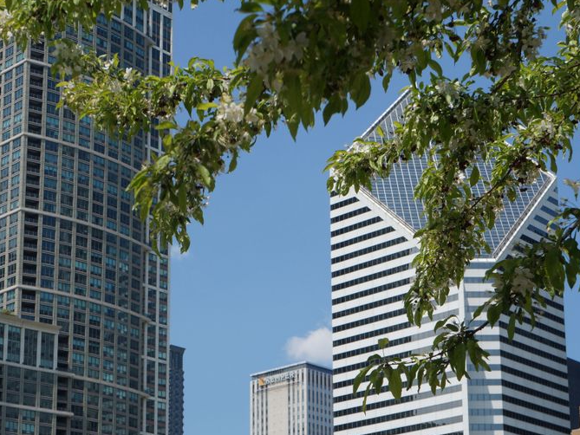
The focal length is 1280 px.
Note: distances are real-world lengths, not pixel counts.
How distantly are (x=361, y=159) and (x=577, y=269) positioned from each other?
417 cm

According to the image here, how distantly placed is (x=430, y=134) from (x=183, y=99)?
9.46 feet

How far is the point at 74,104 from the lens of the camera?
47.9 feet

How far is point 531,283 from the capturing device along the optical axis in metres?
12.3

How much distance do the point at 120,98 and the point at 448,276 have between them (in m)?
4.53

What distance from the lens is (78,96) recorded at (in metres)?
14.6

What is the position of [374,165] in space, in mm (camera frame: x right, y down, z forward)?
(1025, -629, 15561)

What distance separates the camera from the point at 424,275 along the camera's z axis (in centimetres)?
1564

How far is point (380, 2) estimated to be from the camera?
31.1 ft

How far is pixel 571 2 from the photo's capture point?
15.4m

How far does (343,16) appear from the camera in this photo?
9.35 metres

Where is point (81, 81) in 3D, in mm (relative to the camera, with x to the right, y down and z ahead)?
(-2440, -1602, 14958)

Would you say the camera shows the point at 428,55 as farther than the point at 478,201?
No

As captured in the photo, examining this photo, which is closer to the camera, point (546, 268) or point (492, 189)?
point (546, 268)

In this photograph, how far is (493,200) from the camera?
52.3 feet

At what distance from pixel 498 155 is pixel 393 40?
6.55 m

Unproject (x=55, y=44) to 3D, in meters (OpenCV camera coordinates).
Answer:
(-2.51, -1.86, 13.68)

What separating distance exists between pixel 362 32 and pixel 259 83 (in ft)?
2.91

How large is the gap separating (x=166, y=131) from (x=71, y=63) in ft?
4.98

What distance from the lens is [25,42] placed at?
14119mm
